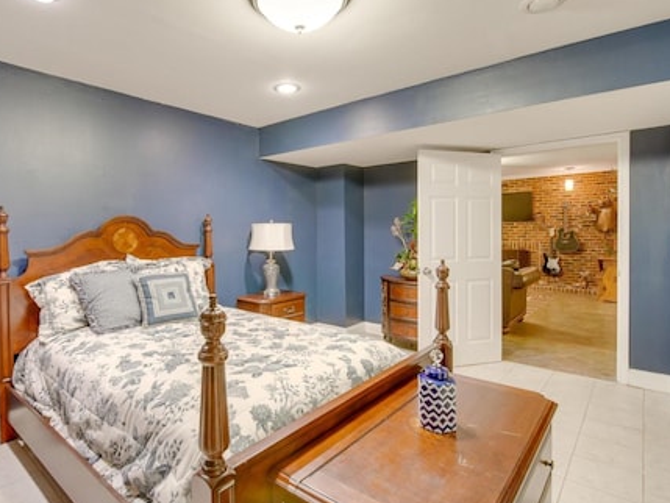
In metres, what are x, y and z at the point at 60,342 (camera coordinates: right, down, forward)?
(-1.57, 0.52, 2.13)

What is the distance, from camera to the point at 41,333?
2.29 m

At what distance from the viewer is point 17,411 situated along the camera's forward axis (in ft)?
7.08

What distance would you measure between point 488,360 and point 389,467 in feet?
10.4

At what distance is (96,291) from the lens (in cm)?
235

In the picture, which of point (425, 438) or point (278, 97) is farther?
point (278, 97)

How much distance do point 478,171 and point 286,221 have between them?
2.06 m

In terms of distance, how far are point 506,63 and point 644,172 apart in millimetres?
1684

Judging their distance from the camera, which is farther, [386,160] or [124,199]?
[386,160]

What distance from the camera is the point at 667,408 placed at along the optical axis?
10.6 ft

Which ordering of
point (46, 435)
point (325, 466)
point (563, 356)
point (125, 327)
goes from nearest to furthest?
point (325, 466)
point (46, 435)
point (125, 327)
point (563, 356)

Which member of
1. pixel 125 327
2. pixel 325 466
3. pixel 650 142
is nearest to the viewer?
pixel 325 466

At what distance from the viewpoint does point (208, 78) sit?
2775 millimetres

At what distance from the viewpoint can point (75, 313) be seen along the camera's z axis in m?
2.36

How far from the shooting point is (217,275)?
3828 mm

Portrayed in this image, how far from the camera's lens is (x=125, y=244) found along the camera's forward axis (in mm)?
2999

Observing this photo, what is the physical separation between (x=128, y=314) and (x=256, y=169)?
7.46 feet

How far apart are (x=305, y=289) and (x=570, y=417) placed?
2.83m

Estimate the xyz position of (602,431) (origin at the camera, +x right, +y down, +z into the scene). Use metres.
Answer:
(1.66, 1.14, 2.83)

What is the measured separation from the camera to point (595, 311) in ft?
21.2

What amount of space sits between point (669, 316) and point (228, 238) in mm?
3743

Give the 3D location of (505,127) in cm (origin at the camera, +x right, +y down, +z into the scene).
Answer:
(125, -95, 320)
